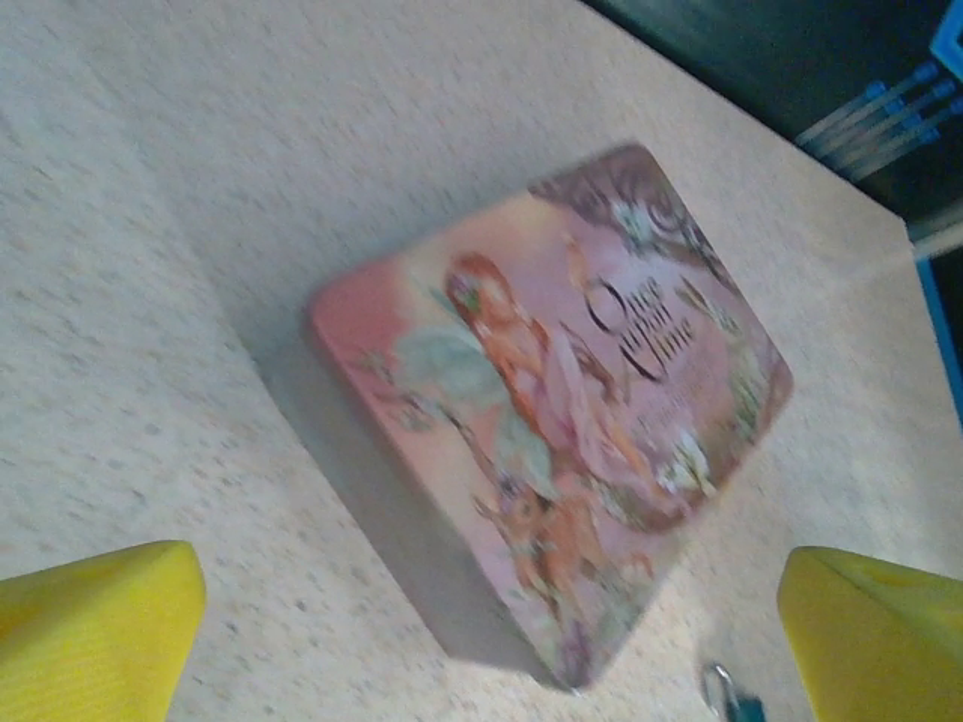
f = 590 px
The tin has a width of 17.4 cm.
